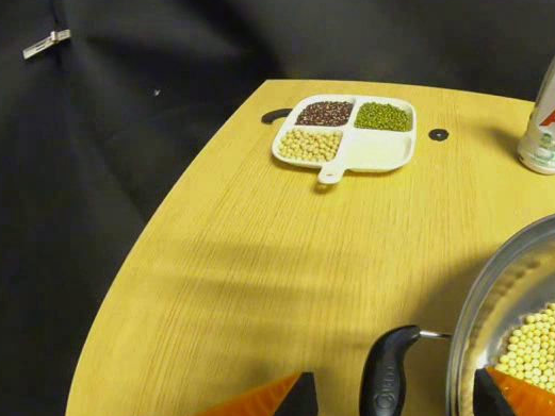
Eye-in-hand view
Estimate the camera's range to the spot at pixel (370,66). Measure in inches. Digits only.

22.1

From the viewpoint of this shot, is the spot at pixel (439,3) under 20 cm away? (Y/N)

N

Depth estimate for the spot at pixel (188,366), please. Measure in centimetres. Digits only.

23.3

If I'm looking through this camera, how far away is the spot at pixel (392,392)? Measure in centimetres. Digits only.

12.0

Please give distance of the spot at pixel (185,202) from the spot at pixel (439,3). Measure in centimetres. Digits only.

52.8

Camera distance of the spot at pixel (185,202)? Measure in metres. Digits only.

0.370

